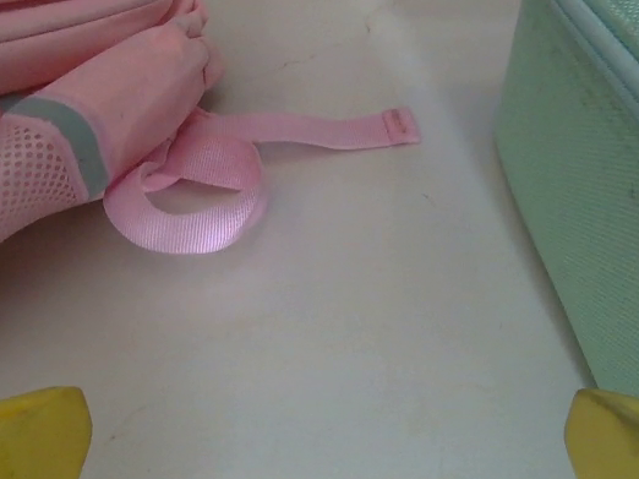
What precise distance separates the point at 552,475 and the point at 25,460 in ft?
0.443

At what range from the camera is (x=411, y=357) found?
16.6 centimetres

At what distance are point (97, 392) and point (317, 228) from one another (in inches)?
4.15

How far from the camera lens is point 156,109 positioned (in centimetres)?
20.1

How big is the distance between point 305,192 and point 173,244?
6.6 cm

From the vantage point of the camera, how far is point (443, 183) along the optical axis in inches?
8.67

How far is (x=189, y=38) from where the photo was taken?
0.738ft

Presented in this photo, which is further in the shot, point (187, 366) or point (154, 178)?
point (154, 178)

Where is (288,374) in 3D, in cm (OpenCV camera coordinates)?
(-1.1, 4.7, 16.6)

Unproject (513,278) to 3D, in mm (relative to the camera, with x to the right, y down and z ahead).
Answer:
(74, 15, 183)

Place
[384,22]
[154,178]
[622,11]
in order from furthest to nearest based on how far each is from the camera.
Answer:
[384,22]
[154,178]
[622,11]

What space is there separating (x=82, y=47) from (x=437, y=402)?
19.7 cm

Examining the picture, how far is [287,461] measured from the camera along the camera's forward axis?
14.8 centimetres

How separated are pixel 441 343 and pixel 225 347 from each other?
0.077m

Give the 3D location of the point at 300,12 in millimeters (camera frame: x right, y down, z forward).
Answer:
(-14, -165, 350)

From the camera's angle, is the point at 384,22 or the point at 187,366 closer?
the point at 187,366

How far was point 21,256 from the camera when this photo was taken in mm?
214

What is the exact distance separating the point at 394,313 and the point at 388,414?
3.8 cm

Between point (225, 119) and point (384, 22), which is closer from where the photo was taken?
point (225, 119)

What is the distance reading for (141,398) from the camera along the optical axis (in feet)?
0.542

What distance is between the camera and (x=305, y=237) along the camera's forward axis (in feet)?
0.678

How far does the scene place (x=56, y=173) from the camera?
173 mm

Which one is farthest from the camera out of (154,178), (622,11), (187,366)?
(154,178)
